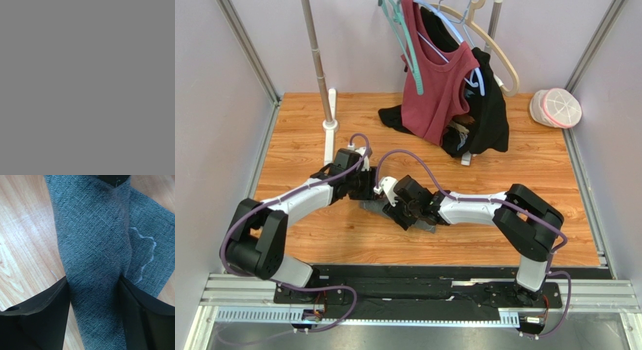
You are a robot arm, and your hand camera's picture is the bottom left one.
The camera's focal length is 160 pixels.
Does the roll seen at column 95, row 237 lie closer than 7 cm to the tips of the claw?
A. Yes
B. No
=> A.
